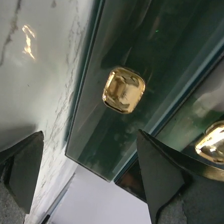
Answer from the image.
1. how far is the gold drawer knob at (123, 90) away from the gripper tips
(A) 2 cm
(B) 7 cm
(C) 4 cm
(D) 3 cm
(C)
